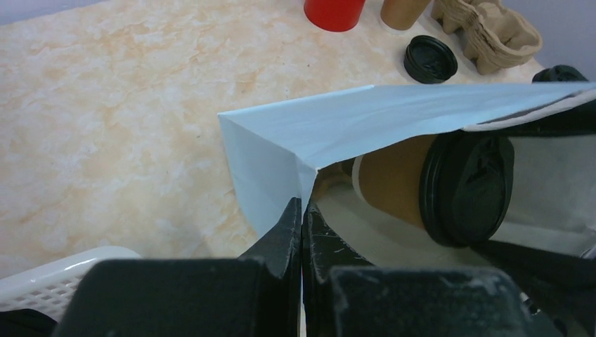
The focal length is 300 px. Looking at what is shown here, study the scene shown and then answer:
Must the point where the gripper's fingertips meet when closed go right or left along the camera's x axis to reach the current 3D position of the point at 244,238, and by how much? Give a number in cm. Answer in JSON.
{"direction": "left", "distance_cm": 7.1}

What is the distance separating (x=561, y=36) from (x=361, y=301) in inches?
32.68

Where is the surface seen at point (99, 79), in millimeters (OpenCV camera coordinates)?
(-291, -127, 430)

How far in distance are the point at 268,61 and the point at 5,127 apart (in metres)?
0.360

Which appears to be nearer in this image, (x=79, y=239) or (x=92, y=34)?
(x=79, y=239)

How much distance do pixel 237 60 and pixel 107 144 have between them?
8.91 inches

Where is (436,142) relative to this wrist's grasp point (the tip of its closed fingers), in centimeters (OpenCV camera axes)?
(8.6, -3.6, 4.7)

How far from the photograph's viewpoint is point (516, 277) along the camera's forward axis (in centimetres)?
16.8

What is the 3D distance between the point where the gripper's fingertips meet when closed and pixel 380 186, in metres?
0.113

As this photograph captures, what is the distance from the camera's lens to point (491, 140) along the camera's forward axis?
0.198 m

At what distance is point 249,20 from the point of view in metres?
0.526

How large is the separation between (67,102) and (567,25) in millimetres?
886

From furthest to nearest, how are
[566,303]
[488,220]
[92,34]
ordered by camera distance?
1. [92,34]
2. [488,220]
3. [566,303]

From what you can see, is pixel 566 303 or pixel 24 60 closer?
pixel 566 303

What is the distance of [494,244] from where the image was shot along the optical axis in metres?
0.199

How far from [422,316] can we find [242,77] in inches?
18.90

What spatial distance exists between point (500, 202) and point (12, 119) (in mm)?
548

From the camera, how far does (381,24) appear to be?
22.48 inches

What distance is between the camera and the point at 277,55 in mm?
502

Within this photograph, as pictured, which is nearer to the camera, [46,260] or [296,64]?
[46,260]

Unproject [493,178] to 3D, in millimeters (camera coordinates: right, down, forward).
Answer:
(130, 7, 207)

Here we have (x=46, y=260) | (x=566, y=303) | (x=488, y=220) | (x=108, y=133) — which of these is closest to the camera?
(x=566, y=303)

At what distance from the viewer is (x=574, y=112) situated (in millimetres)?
132

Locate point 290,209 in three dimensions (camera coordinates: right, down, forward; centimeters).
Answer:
(-0.5, 1.7, 12.7)

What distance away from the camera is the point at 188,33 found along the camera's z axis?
0.492 metres

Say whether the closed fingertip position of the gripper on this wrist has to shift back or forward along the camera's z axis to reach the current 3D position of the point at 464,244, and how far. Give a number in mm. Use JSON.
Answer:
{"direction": "forward", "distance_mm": 57}

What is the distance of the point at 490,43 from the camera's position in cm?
50.1
